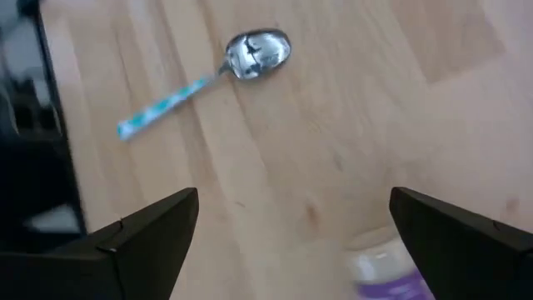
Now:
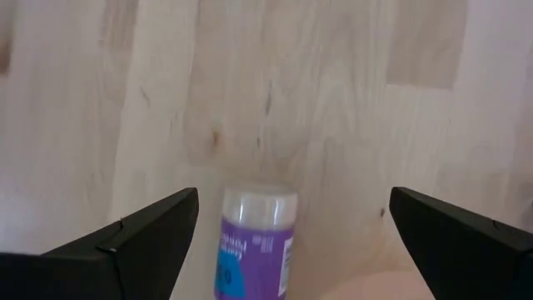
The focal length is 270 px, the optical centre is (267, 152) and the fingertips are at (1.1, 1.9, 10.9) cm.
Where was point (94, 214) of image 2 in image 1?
out of view
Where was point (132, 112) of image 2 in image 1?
[239, 223]
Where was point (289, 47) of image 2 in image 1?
[329, 110]
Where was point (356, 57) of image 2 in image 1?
[388, 83]
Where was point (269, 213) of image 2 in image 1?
[393, 260]
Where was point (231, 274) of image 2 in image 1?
out of view
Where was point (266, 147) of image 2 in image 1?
[357, 197]
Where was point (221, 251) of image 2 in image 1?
out of view
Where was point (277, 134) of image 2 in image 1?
[361, 180]
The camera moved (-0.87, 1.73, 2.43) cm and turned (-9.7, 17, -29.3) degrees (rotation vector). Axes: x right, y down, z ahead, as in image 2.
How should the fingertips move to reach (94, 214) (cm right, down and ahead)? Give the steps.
Same point in image 1: out of view, so can't triangulate
Estimated depth ≈ 20.2 cm
Right of the camera ≈ -13.1 cm
Down from the camera ≈ 4.7 cm
From the fingertips = (right, down, depth) − fingertips = (-13.1, 4.7, 20.2) − (1.1, 1.9, 10.9) = (-14.2, 2.8, 9.3) cm
Between the fingers? no
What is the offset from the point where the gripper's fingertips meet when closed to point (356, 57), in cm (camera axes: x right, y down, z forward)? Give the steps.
Same point in image 1: (388, 83)
Lens distortion: small
With the camera's turn undone = (388, 83) rotated by (9.7, -17, 29.3) degrees = (334, 89)
Disparity in y = 89 − 57 = 32 px
Pixels from centre = 89 − 152 = -63 px
Depth = (focal length × move down − pixels from centre × move ahead) ÷ disparity = (270 × 1.73 − (-63) × 2.43) ÷ 32 = (467.1 − (-153.09)) ÷ 32 = 620.19 ÷ 32 = 19.4 cm
Right of the camera = (x − centre x) × depth ÷ focal length = (356 − 267) × 19.4 ÷ 270 = 6.4 cm
Down from the camera = (y − centre y) × depth ÷ focal length = (57 − 152) × 19.4 ÷ 270 = -6.8 cm
From the fingertips = (right, down, depth) − fingertips = (6.4, -6.8, 19.4) − (1.1, 1.9, 10.9) = (5.3, -8.7, 8.5) cm
Between the fingers? no
